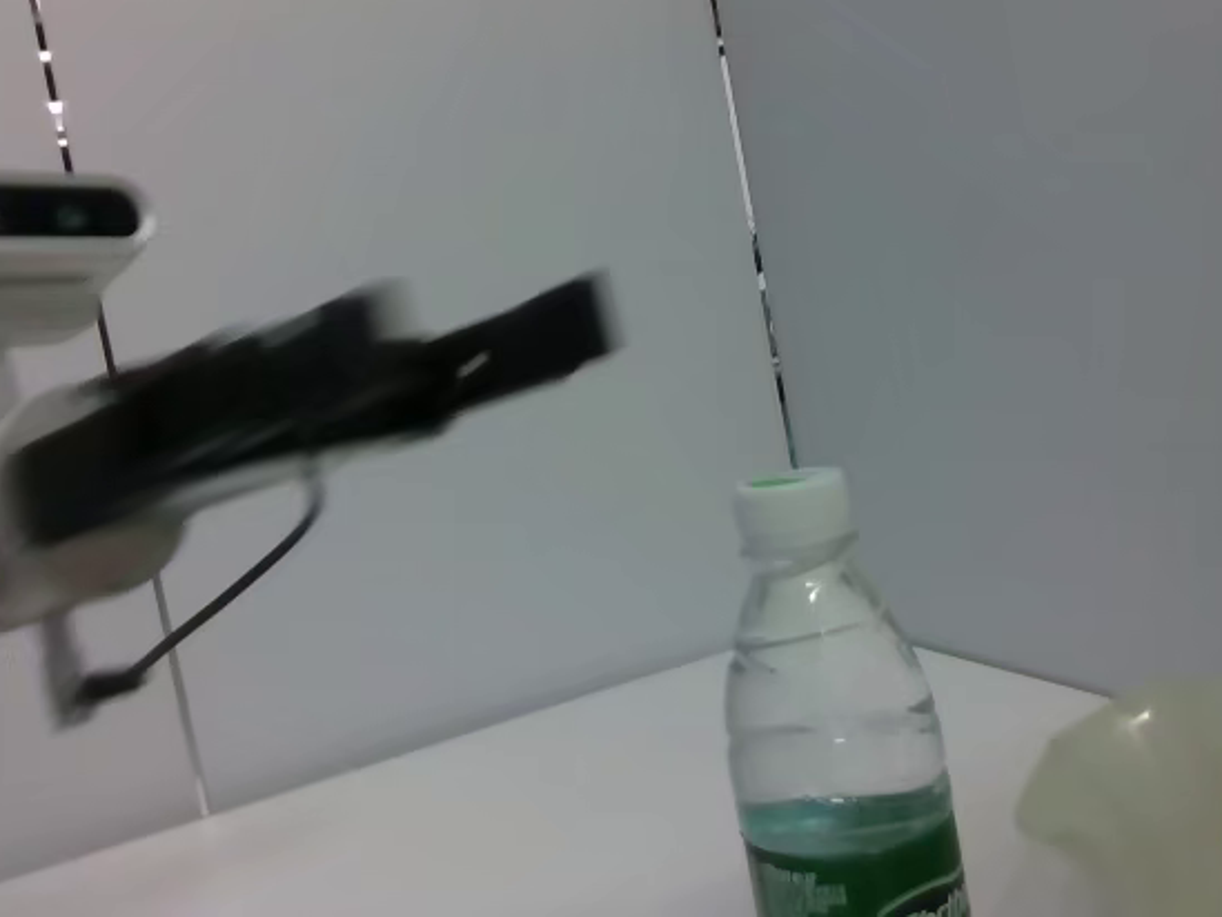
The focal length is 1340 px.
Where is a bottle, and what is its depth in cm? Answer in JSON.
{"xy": [838, 762], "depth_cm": 35.3}
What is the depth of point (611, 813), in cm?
64.2
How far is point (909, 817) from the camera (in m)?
0.354
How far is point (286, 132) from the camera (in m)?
0.776
